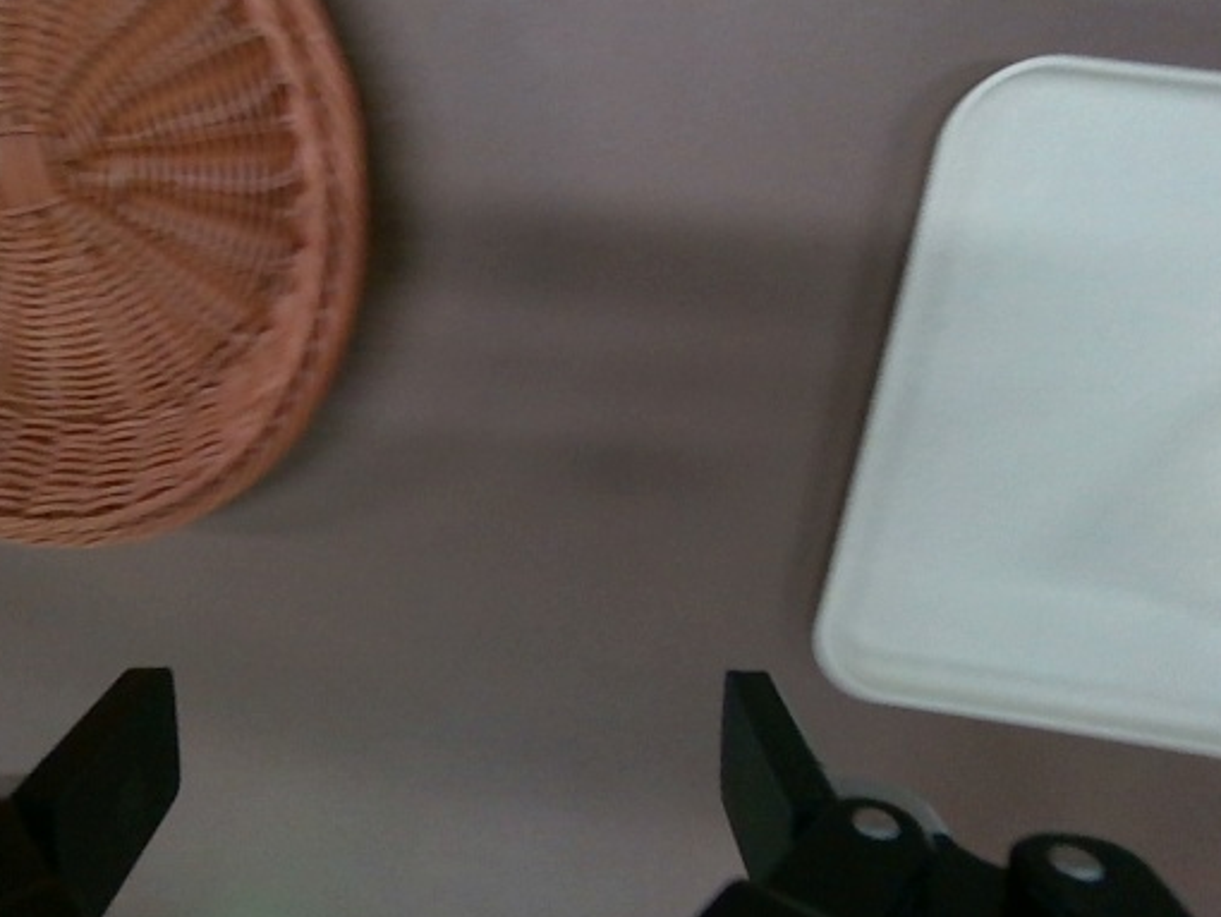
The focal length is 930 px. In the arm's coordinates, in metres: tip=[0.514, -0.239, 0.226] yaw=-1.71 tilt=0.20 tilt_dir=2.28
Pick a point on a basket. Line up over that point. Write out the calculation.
Basket: at (20, 178)
Where the gripper would land: (565, 341)
Error right in the image ≈ -0.217 m
Error up in the image ≈ 0.066 m
Image right, in the arm's axes = (cos(yaw), sin(yaw)) = (cos(-1.71), sin(-1.71)) = (-0.139, -0.990)
Image up, in the arm's axes = (-sin(yaw), cos(yaw)) = (0.990, -0.139)
Move = error right × image right + error up × image up = -0.217 × (-0.139, -0.990) + 0.066 × (0.990, -0.139) = (0.096, 0.206) m
New position = tip + move = (0.514, -0.239) + (0.096, 0.206) = (0.610, -0.033) m
Length of the move = √(0.096² + 0.206²) = 0.227 m
Lined up before moving (within 0.02 m)? 0.227 ≥ 0.02, so no
